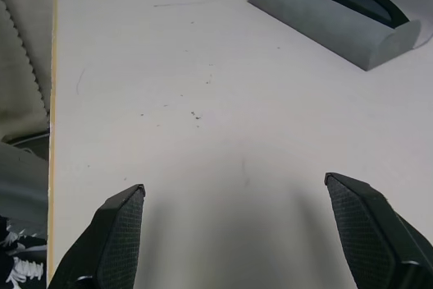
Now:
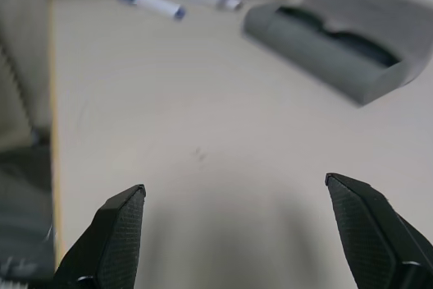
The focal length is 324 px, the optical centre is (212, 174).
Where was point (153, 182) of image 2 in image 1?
[148, 144]
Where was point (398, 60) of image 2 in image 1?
[407, 19]
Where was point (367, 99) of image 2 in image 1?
[373, 64]
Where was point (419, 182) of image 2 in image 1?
[424, 145]
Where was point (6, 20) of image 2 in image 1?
[20, 5]
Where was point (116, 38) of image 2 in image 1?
[118, 9]
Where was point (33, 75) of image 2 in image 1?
[47, 59]
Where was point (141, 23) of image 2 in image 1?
out of view
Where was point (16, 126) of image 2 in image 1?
[32, 111]
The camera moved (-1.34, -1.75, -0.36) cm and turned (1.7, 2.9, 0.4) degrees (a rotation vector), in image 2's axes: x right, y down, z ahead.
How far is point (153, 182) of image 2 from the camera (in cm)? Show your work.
Same point in image 1: (148, 144)
Lens distortion: small
Without the rotation = (148, 144) rotated by (-1.7, -2.9, -0.4) degrees = (131, 154)
Parallax in y = 154 - 182 = -28 px
Pixels from centre = 154 - 174 = -20 px
Depth = (focal length · move down - pixels from centre · move ahead) / parallax = (324 · (-1.75) - (-20) · (-0.36)) / (-28) = (-567 - 7.2) / (-28) = -574.2 / (-28) = 20.5 cm
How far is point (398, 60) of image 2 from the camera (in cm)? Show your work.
Same point in image 1: (407, 19)
Lens distortion: small
Without the rotation = (407, 19) rotated by (-1.7, -2.9, -0.4) degrees = (382, 34)
Parallax in y = 34 - 60 = -26 px
Pixels from centre = 34 - 174 = -140 px
Depth = (focal length · move down - pixels from centre · move ahead) / parallax = (324 · (-1.75) - (-140) · (-0.36)) / (-26) = (-567 - 50.4) / (-26) = -617.4 / (-26) = 23.7 cm
